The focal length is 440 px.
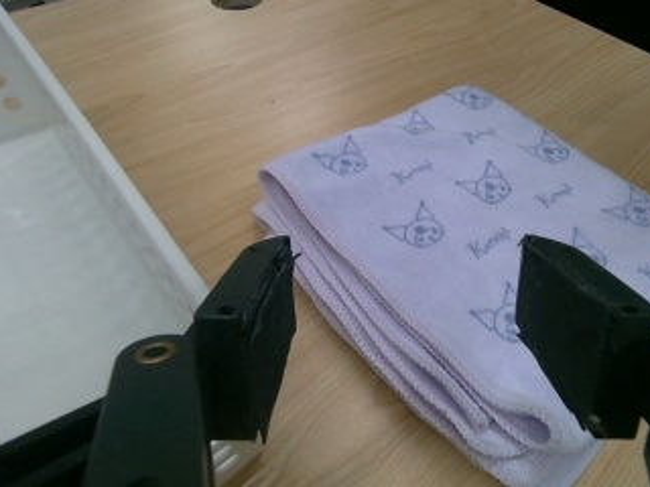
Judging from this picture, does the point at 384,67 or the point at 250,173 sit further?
the point at 384,67

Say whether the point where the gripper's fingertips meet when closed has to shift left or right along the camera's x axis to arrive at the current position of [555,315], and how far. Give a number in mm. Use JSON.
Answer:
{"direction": "right", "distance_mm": 25}

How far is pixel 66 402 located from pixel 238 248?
103mm

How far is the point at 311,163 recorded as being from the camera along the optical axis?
23.9cm

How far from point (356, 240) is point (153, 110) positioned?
0.199 metres

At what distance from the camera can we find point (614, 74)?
1.139ft

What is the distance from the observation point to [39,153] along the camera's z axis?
294 mm

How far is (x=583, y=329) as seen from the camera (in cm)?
7.3

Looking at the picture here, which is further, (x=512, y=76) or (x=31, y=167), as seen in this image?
(x=512, y=76)

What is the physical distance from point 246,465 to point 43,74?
190mm

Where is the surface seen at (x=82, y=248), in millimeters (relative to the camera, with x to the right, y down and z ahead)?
(-129, 3, 246)

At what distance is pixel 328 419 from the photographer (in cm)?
18.8

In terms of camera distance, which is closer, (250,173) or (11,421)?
(11,421)

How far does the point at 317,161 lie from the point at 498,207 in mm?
100

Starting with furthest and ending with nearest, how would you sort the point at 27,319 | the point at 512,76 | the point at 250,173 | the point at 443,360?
the point at 512,76
the point at 250,173
the point at 27,319
the point at 443,360

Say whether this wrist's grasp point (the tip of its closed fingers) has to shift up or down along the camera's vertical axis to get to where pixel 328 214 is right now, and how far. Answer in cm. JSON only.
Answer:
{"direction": "up", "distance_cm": 2.2}

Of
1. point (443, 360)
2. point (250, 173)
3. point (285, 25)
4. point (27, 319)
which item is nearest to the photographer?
point (443, 360)

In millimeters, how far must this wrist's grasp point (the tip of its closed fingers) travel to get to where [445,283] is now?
94

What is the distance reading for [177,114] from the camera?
32.1 cm

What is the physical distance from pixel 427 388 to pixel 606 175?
17.1cm

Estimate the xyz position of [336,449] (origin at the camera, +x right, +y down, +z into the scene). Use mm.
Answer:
(5, 85, 180)

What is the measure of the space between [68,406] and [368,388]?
0.128 metres

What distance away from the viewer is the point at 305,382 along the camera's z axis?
0.198 metres

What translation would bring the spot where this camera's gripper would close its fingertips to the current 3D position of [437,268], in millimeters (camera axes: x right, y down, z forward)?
(34, 4, 91)

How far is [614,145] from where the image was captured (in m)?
0.292

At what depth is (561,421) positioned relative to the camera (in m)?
0.145

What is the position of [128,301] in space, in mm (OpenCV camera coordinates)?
(-96, 28, 225)
